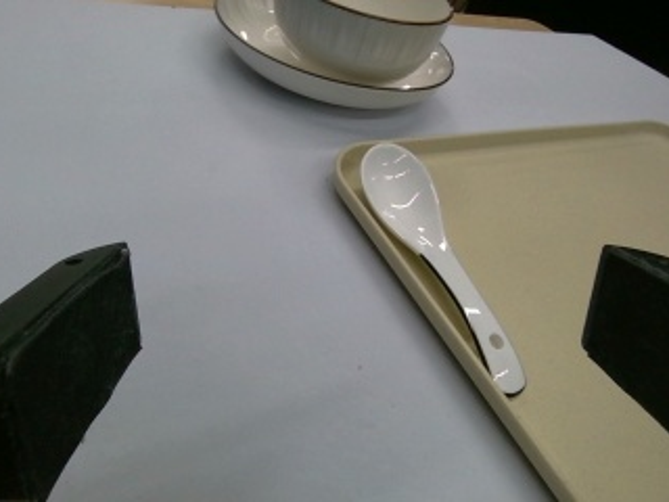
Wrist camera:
> The spot at pixel column 465, row 155 and the spot at pixel column 105, row 411: which is further from the camera?
The spot at pixel column 465, row 155.
> What's the distance to the spot at pixel column 316, row 277 from the camera position?
Approx. 20.3 centimeters.
> Give me the depth of the spot at pixel column 561, row 208.
Approx. 29.6 centimeters.
